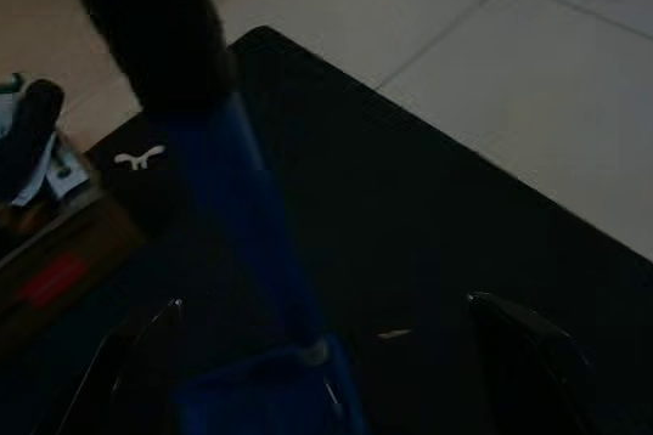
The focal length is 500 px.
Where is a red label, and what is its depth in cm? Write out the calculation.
Position in the image: (67, 270)
Edges: (28, 302), (80, 258)
Span in the image = √((80 − 28)² + (302 − 258)²) = 68 px
True span ≈ 9.6 cm
Depth = focal length × true span ÷ span in the image = 500 × 9.6 ÷ 68 = 70.6 cm
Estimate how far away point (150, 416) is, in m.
0.088
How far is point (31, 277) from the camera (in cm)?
70.4
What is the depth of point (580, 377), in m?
0.075
